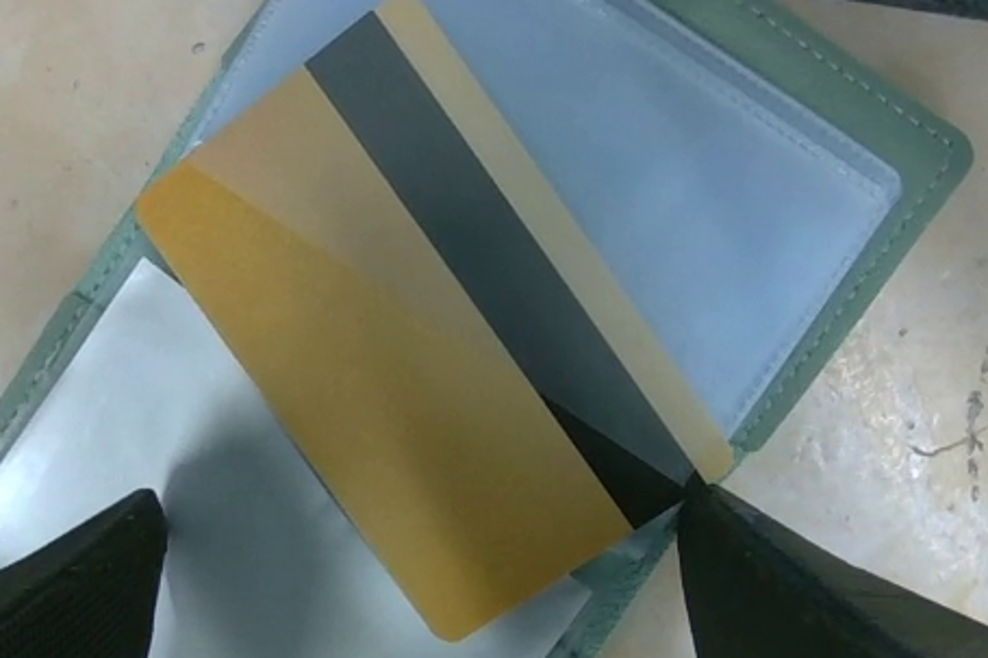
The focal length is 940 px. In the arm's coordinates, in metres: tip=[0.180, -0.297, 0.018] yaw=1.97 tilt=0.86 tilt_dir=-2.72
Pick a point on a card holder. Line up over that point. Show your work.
Card holder: at (754, 174)
Going straight down, the gripper lands at: (428, 508)
Offset right in the picture ≈ 0.052 m
Offset up in the picture ≈ 0.053 m
Picture right, in the arm's axes = (cos(yaw), sin(yaw)) = (cos(1.97), sin(1.97)) = (-0.389, 0.921)
Picture up, in the arm's axes = (-sin(yaw), cos(yaw)) = (-0.921, -0.389)
Move = offset right × picture right + offset up × picture up = 0.052 × (-0.389, 0.921) + 0.053 × (-0.921, -0.389) = (-0.069, 0.027) m
New position = tip + move = (0.180, -0.297) + (-0.069, 0.027) = (0.111, -0.270) m
Distance to move = √((-0.069)² + 0.027²) = 0.074 m
Already lined up (within 0.02 m)? 0.074 ≥ 0.02, so no
